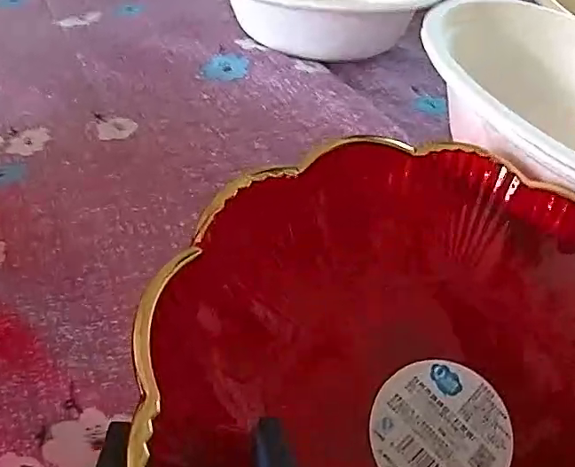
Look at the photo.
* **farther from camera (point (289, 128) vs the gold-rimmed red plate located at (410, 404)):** point (289, 128)
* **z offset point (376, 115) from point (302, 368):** 4.1in
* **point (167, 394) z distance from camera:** 4.3in
